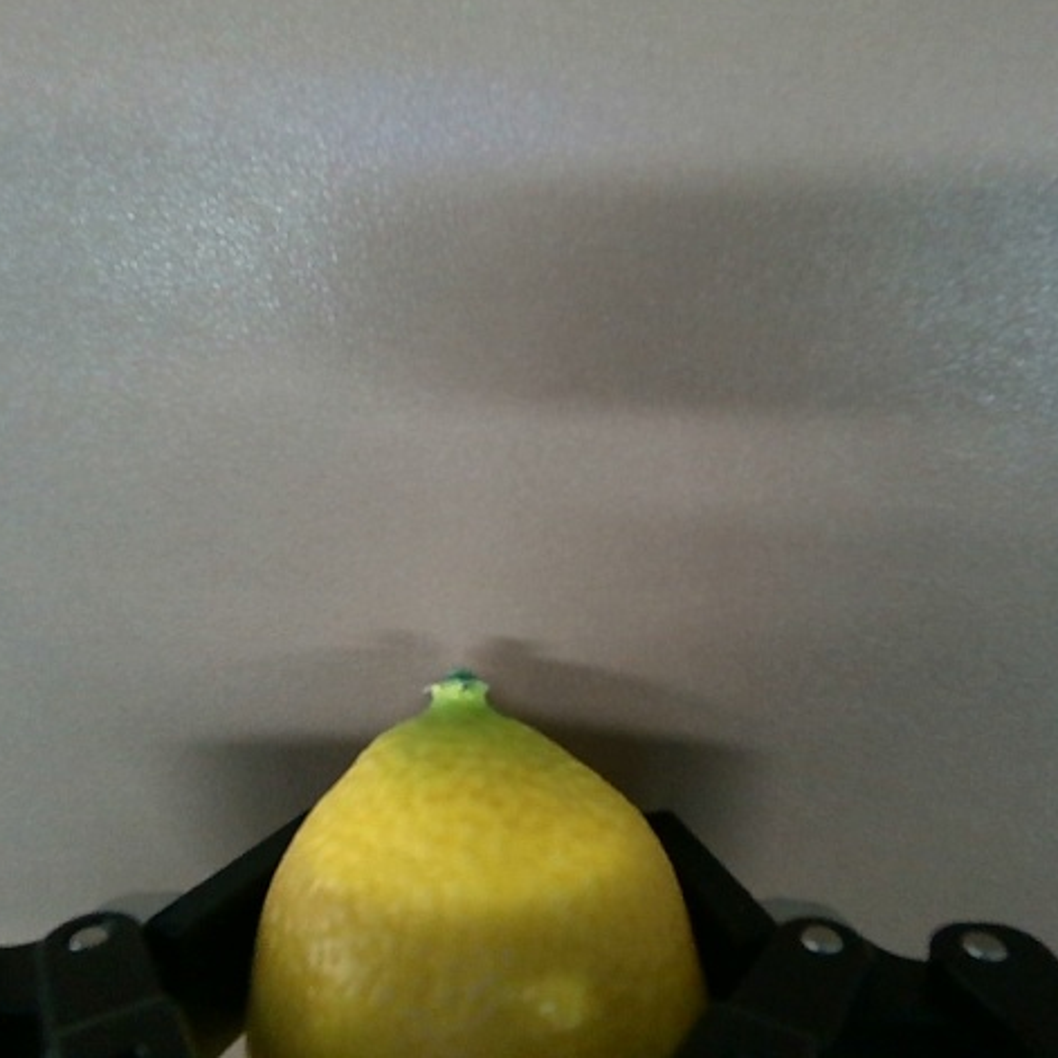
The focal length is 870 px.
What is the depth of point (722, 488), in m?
0.137
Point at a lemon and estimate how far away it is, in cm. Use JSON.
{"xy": [472, 901], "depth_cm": 9.8}
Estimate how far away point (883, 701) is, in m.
0.146
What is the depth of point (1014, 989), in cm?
9.4
